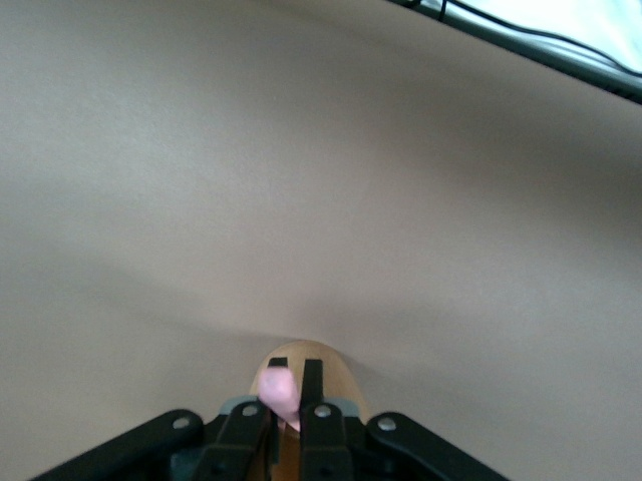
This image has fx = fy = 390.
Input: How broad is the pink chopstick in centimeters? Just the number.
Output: 1.4
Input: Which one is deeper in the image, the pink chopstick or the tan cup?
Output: tan cup
